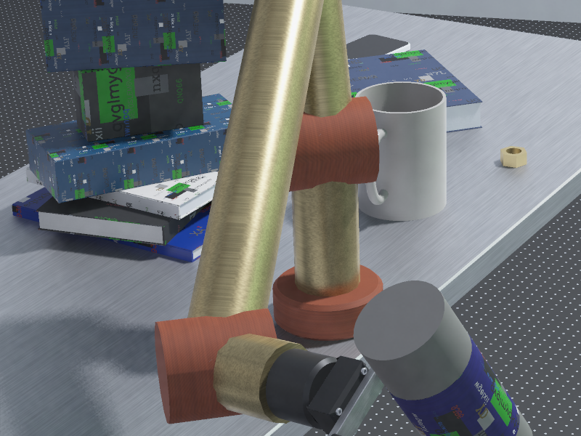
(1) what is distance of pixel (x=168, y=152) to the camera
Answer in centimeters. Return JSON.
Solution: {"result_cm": 177}
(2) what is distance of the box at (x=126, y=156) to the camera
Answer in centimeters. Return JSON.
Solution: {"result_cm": 175}
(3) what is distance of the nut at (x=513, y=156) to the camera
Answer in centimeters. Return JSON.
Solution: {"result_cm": 190}
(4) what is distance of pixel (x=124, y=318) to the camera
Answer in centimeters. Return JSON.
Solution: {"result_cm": 162}
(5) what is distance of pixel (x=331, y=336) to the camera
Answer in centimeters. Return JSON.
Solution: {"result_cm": 156}
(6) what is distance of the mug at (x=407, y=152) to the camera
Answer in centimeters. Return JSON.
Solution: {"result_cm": 176}
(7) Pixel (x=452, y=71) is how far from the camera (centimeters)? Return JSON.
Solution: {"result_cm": 219}
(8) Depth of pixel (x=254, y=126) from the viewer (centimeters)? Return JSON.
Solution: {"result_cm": 138}
